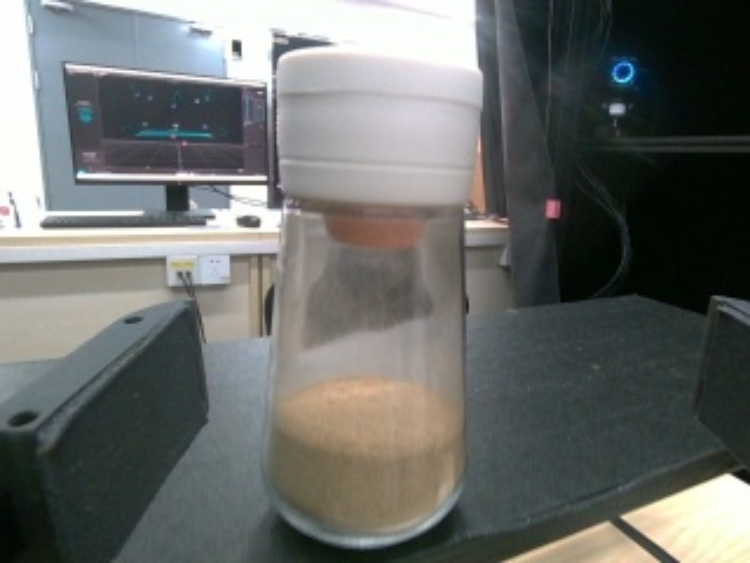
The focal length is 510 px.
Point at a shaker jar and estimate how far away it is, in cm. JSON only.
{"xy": [369, 353], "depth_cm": 13.8}
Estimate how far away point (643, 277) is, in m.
1.49
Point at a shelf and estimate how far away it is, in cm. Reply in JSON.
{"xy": [582, 388], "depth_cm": 27.2}
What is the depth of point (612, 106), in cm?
145.6
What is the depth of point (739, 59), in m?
1.19
